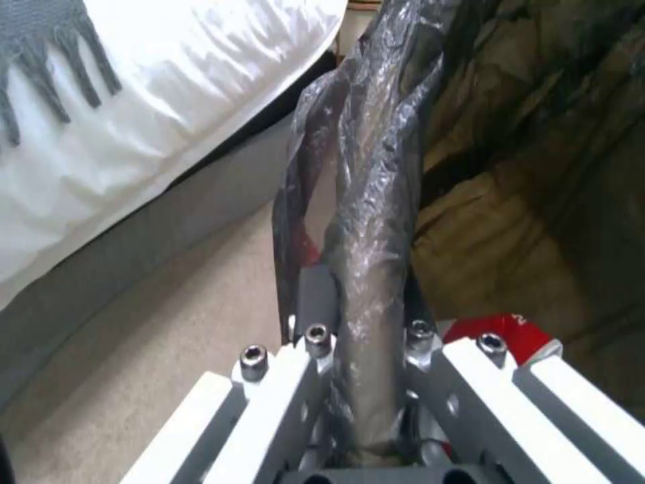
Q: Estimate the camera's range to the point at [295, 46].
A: Roughly 102.4 cm.
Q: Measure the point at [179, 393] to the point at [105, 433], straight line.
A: Roughly 11.6 cm.
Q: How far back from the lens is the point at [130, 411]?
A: Roughly 54.0 cm.
